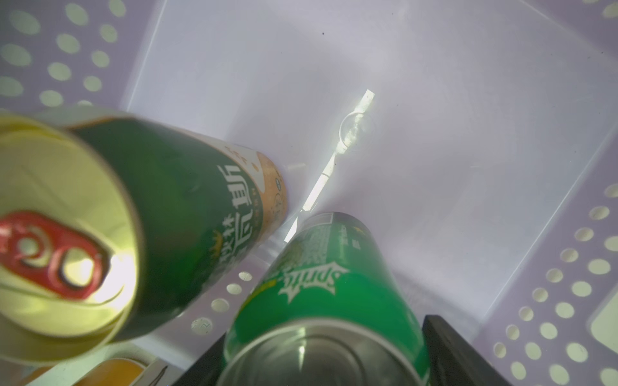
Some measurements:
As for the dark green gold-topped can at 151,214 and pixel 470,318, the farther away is pixel 470,318.
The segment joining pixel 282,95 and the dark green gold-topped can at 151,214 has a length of 12.5 centimetres.
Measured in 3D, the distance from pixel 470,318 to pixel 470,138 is 13.2 centimetres.
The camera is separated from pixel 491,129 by 15.5 centimetres.
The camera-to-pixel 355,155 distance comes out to 15.9 centimetres.
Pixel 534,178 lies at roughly 15.9 centimetres from the camera.
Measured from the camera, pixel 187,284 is 6.5 centimetres away.
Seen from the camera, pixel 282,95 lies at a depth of 15.4 centimetres.
